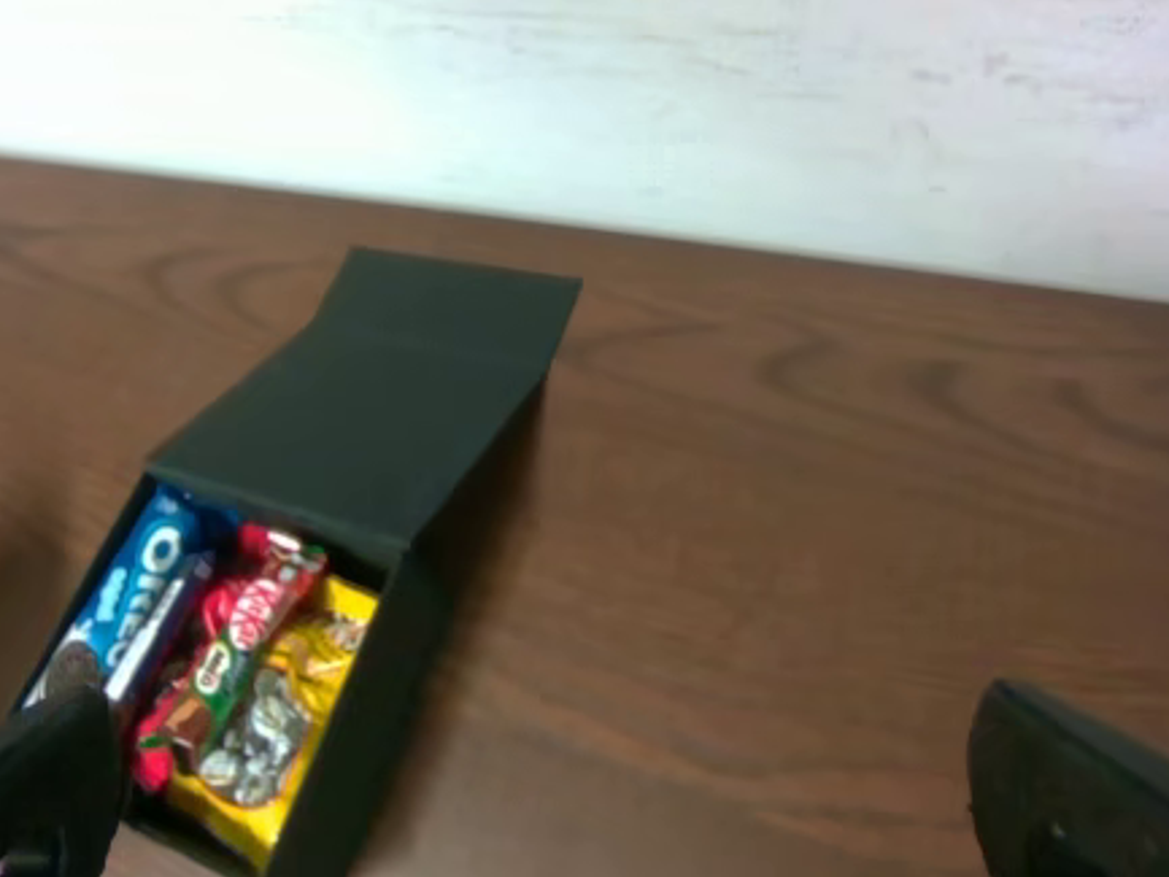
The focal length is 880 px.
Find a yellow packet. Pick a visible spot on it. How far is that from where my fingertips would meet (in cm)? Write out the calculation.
Where the fingertips would meet: pixel (529, 751), depth ≈ 9.5 cm
Yellow packet: pixel (236, 797), depth ≈ 46.5 cm
Ahead = object depth - fingertip depth = 46.5 - 9.5 = 37.0 cm
Right of the fingertips ≈ -15.8 cm
Down from the fingertips ≈ 16.2 cm
Total distance = √(ahead² + right² + down²) = √(37.0² + (-15.8)² + 16.2²) = 43.4 cm
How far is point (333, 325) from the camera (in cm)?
67.0
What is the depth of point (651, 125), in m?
0.568
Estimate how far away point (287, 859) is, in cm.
42.8
